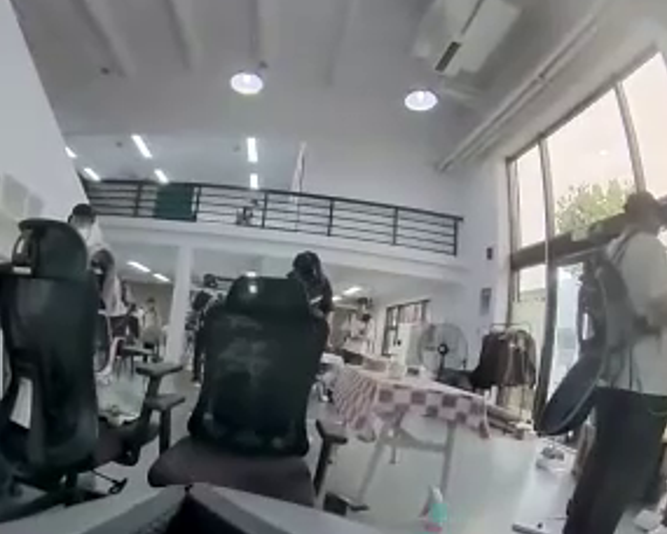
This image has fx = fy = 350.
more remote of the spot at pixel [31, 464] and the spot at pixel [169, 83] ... spot at pixel [169, 83]
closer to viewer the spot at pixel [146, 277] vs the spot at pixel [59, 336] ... spot at pixel [59, 336]
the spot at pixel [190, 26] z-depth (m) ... 5.44
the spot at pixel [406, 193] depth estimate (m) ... 7.35
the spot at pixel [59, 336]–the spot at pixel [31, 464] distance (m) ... 0.44
